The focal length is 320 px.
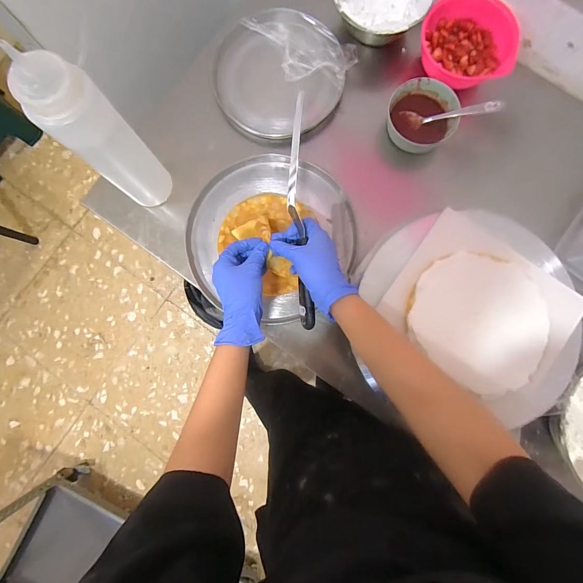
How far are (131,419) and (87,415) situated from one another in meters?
0.176

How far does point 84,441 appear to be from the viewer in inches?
48.52

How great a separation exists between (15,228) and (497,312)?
1.681 meters

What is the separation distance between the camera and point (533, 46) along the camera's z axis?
56.6 cm

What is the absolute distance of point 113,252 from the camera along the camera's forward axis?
1.315 metres

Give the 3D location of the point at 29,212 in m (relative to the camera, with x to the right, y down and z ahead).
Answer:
(-1.078, -0.325, 1.326)

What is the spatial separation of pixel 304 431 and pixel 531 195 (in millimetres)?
692

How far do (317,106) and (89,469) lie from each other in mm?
1435

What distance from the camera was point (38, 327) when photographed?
1281 millimetres

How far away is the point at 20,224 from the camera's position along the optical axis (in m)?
1.329

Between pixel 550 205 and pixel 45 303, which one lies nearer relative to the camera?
pixel 550 205

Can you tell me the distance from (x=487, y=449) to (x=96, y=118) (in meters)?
0.523

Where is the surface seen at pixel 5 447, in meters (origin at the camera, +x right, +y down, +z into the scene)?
(-1.099, 0.602, 1.241)

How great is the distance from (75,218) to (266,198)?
1.154 metres

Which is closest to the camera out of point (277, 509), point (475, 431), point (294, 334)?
point (475, 431)

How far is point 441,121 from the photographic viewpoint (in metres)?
0.552

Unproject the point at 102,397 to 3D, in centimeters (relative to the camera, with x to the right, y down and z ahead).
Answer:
(-73.8, 41.4, 125.9)

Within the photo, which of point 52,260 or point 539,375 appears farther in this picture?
point 52,260

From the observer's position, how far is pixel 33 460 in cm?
124.5

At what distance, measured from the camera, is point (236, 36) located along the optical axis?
0.572 metres

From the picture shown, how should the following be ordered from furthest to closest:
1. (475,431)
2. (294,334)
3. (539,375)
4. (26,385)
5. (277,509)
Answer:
(26,385) > (294,334) > (277,509) > (539,375) > (475,431)

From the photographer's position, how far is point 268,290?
52.2 centimetres

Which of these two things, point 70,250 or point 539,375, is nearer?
point 539,375
